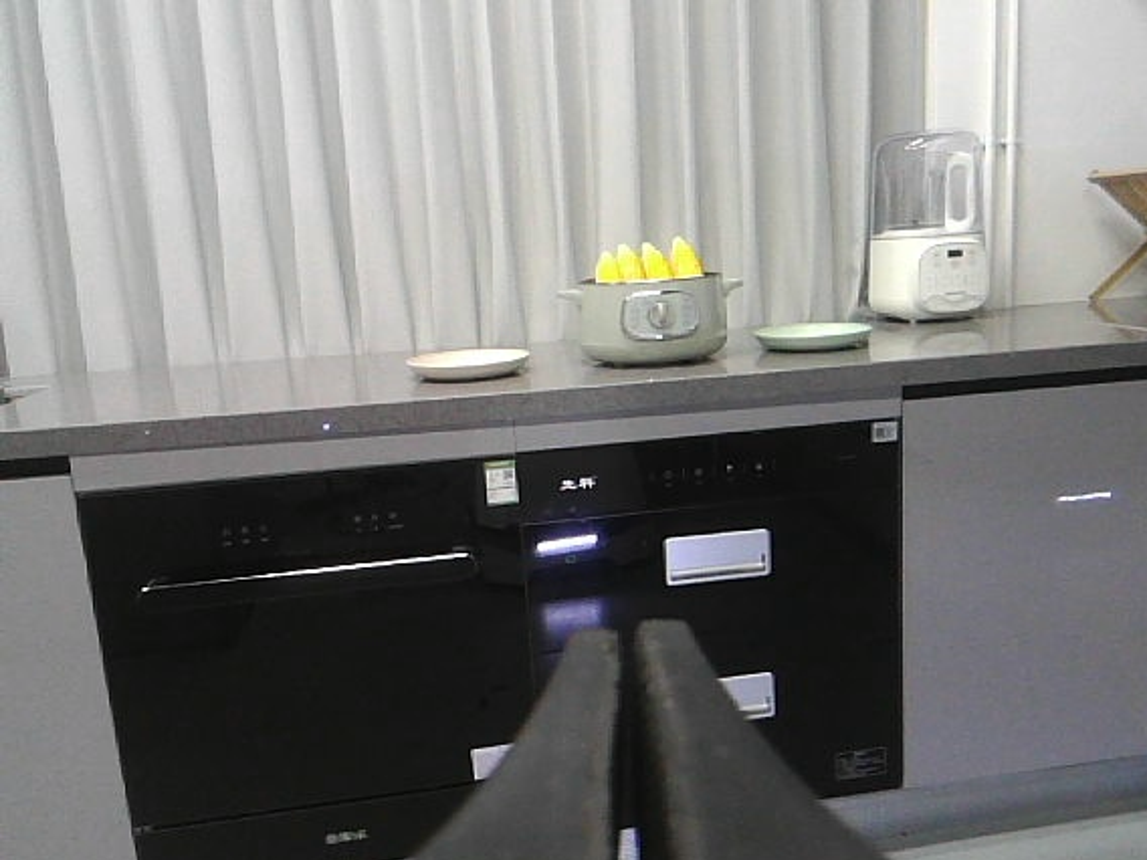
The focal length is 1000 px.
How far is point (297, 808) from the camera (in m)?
1.49
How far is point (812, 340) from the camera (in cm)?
162.0
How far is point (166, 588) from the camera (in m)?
1.38
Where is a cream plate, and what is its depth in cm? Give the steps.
Pixel: (451, 364)
Endpoints: (406, 365), (524, 365)
Span in the image = 524 - 406 = 118 px
True span ≈ 17.9 cm
Distance = focal length × true span / span in the image = 1000 × 17.9 / 118 = 151.7 cm
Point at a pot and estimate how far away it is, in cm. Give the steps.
Pixel: (657, 321)
Endpoints: (649, 281), (655, 361)
Span in the image = √((655 - 649)² + (361 - 281)²) = 80 px
True span ≈ 12.2 cm
Distance = focal length × true span / span in the image = 1000 × 12.2 / 80 = 152.5 cm
